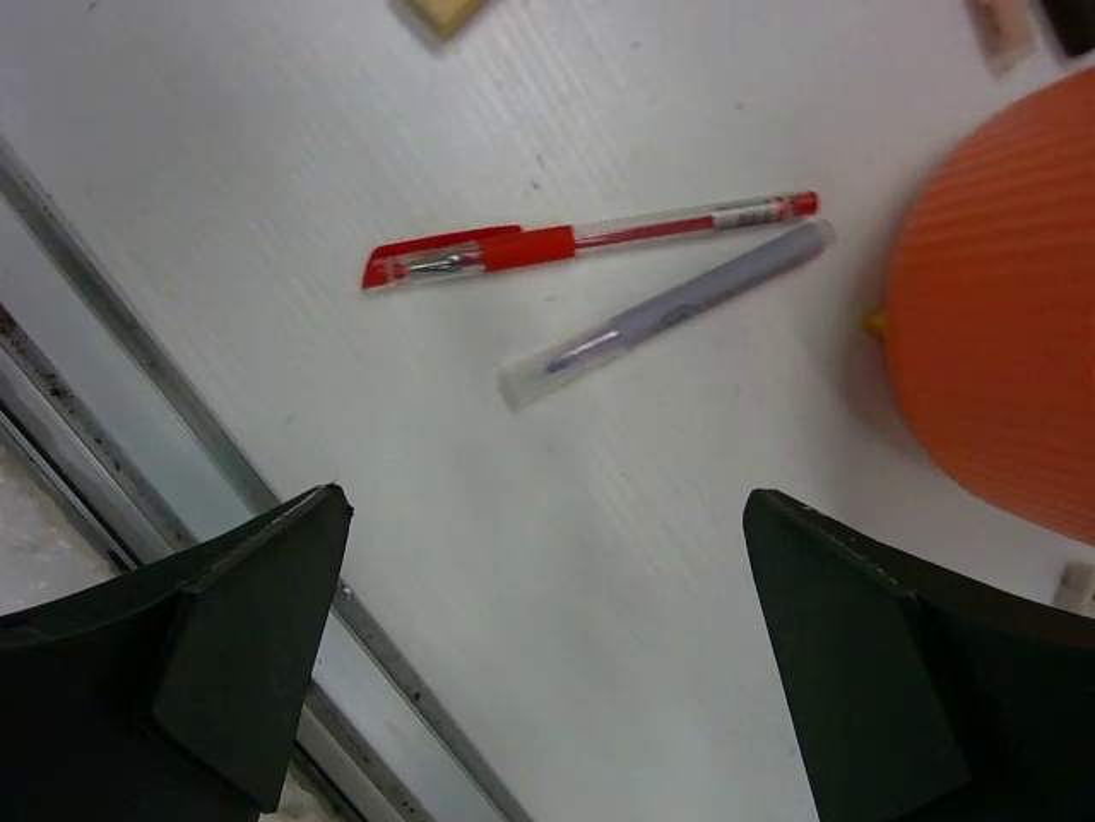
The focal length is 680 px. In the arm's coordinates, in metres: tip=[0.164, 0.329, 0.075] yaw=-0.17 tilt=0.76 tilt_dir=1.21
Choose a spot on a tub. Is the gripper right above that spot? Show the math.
Tub: pixel (1010, 326)
Spot straight below the gripper: (505, 447)
Offset right in the picture ≈ 0.117 m
Offset up in the picture ≈ 0.037 m
Picture right, in the arm's axes = (cos(yaw), sin(yaw)) = (cos(-0.17), sin(-0.17)) = (0.986, -0.169)
Picture up, in the arm's axes = (-sin(yaw), cos(yaw)) = (0.169, 0.986)
Move = offset right × picture right + offset up × picture up = 0.117 × (0.986, -0.169) + 0.037 × (0.169, 0.986) = (0.122, 0.017) m
Target = tip + move = (0.164, 0.329) + (0.122, 0.017) = (0.286, 0.346) m
Length of the move = √(0.122² + 0.017²) = 0.123 m
Lined up (within 0.02 m)? 0.123 ≥ 0.02, so no
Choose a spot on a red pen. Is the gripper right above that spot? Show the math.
Red pen: pixel (582, 245)
Spot straight below the gripper: (505, 447)
Offset right in the picture ≈ 0.025 m
Offset up in the picture ≈ 0.064 m
Picture right, in the arm's axes = (cos(yaw), sin(yaw)) = (cos(-0.17), sin(-0.17)) = (0.986, -0.169)
Picture up, in the arm's axes = (-sin(yaw), cos(yaw)) = (0.169, 0.986)
Move = offset right × picture right + offset up × picture up = 0.025 × (0.986, -0.169) + 0.064 × (0.169, 0.986) = (0.035, 0.059) m
Target = tip + move = (0.164, 0.329) + (0.035, 0.059) = (0.199, 0.388) m
Length of the move = √(0.035² + 0.059²) = 0.069 m
Lined up (within 0.02 m)? 0.069 ≥ 0.02, so no
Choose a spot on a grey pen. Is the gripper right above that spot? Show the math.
Grey pen: pixel (666, 312)
Spot straight below the gripper: (505, 447)
Offset right in the picture ≈ 0.052 m
Offset up in the picture ≈ 0.042 m
Picture right, in the arm's axes = (cos(yaw), sin(yaw)) = (cos(-0.17), sin(-0.17)) = (0.986, -0.169)
Picture up, in the arm's axes = (-sin(yaw), cos(yaw)) = (0.169, 0.986)
Move = offset right × picture right + offset up × picture up = 0.052 × (0.986, -0.169) + 0.042 × (0.169, 0.986) = (0.058, 0.033) m
Target = tip + move = (0.164, 0.329) + (0.058, 0.033) = (0.222, 0.362) m
Length of the move = √(0.058² + 0.033²) = 0.067 m
Lined up (within 0.02 m)? 0.067 ≥ 0.02, so no
